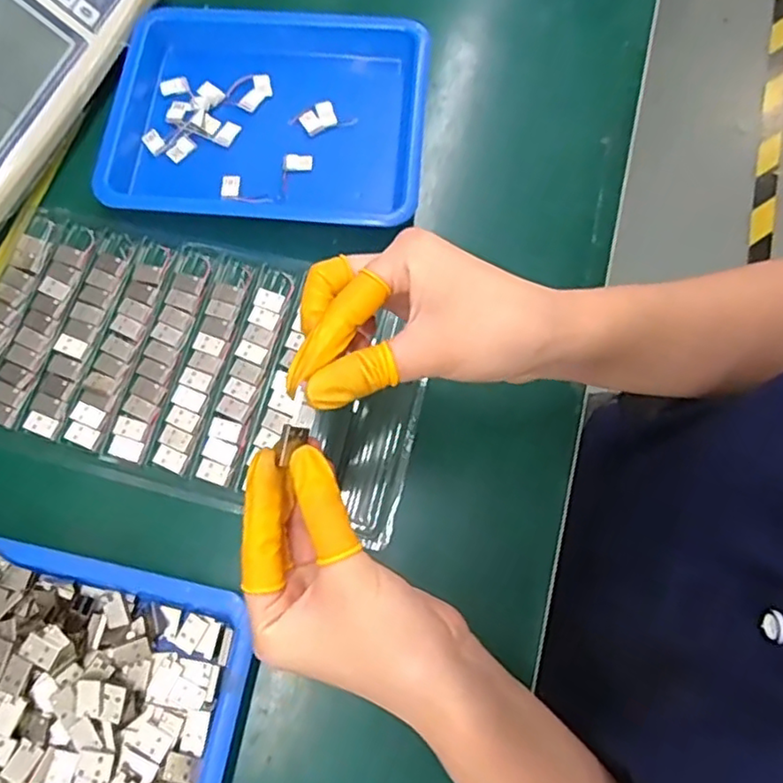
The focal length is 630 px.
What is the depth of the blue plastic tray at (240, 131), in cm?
44.5
